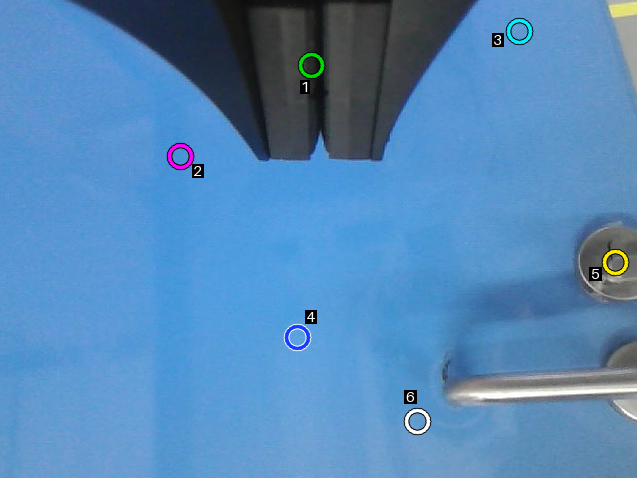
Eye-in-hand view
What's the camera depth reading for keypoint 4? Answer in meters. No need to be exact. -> 0.40
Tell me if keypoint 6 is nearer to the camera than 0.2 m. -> no
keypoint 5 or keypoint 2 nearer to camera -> keypoint 5
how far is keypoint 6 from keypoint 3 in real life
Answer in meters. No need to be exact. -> 0.34
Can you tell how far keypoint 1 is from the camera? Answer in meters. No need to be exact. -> 0.09
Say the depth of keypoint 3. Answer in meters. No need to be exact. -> 0.45
